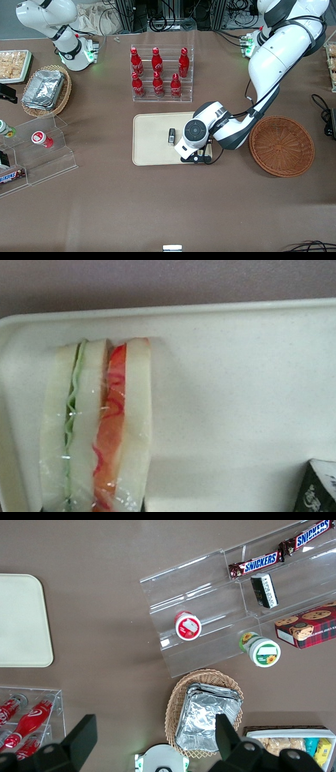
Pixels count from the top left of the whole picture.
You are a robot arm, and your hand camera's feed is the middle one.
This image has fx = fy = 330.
### Depth reading at the surface at (302, 424)?
18.6 centimeters.

### How far does the surface at (130, 468) lie from the point of view of this shot?
13.4 centimeters.

### How far into the scene is the cream tray seen at (249, 383), counting from the camera?
17.8 centimeters.

### Which is farther away in this picture, the surface at (42, 316) or the surface at (313, 426)?
The surface at (313, 426).

### what depth is the surface at (46, 435) at
13.5 centimeters.

